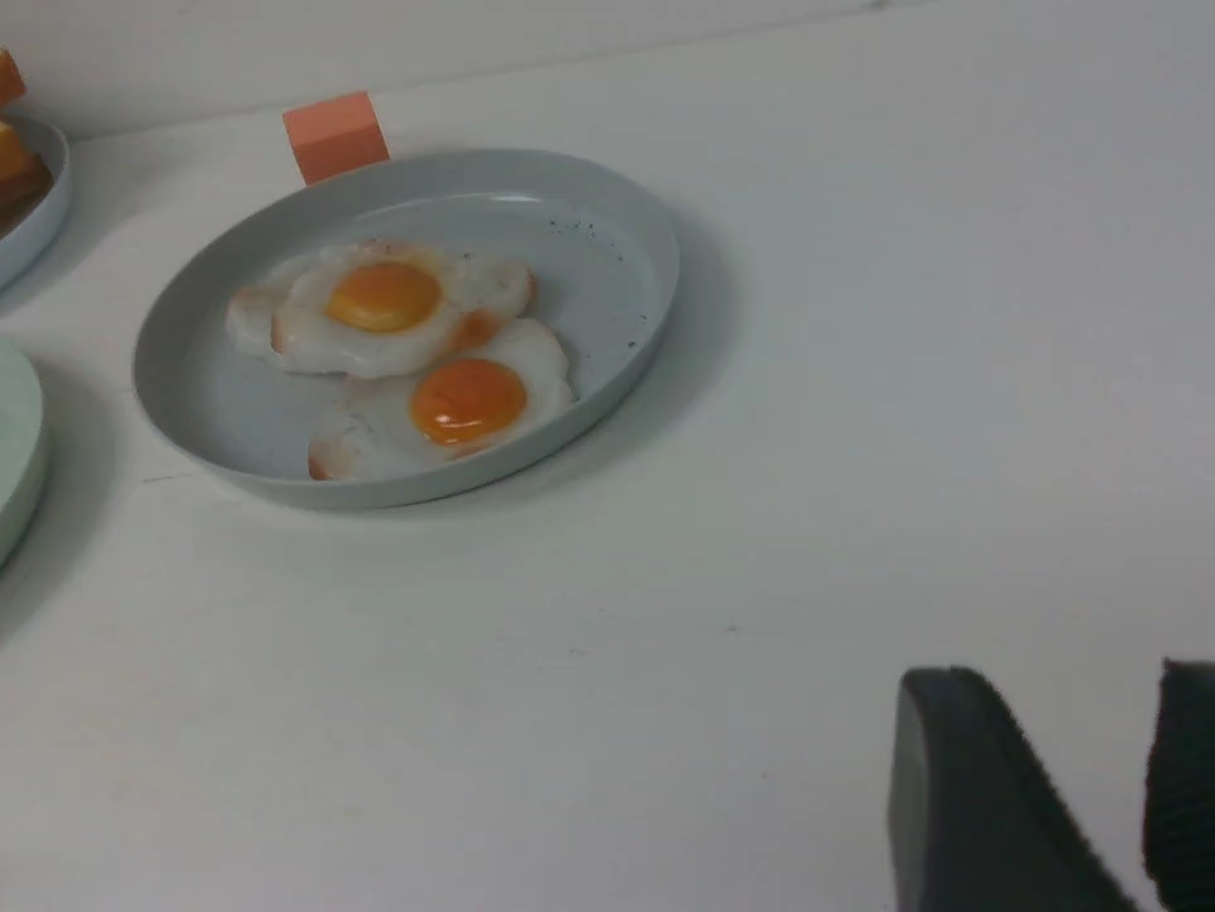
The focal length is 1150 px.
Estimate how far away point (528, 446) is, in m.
0.334
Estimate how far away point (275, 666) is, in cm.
30.8
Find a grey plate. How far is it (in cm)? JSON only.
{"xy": [543, 207], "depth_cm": 44.8}
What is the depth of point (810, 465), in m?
0.330
